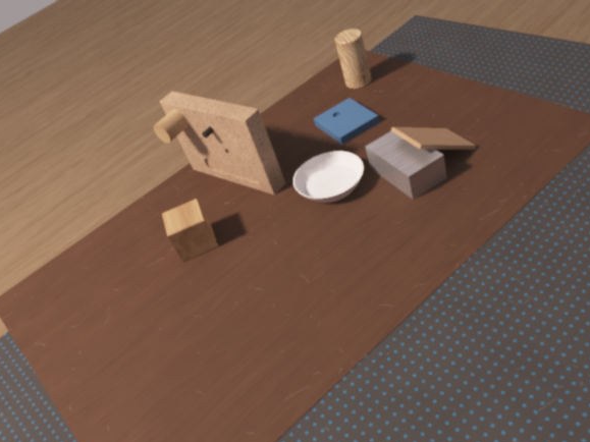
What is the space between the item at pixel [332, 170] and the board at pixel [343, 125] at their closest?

1.6 inches

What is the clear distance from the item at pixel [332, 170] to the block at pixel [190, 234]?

4.5 inches

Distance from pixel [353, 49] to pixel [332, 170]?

8.1 inches

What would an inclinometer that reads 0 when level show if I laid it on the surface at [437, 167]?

90°

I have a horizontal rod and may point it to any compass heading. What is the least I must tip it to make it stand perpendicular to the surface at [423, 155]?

90°

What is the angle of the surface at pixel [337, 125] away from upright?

90°

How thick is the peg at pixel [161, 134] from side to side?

1.1 inches

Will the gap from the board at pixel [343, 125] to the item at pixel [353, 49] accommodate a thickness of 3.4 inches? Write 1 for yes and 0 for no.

0

